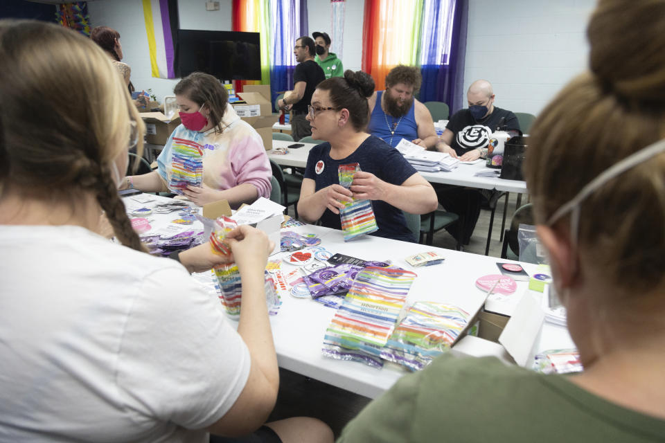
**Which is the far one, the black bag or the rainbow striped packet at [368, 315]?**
The black bag

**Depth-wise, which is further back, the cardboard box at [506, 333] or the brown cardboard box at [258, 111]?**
The brown cardboard box

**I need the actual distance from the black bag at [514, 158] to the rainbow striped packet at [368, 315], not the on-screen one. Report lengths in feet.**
5.4 feet

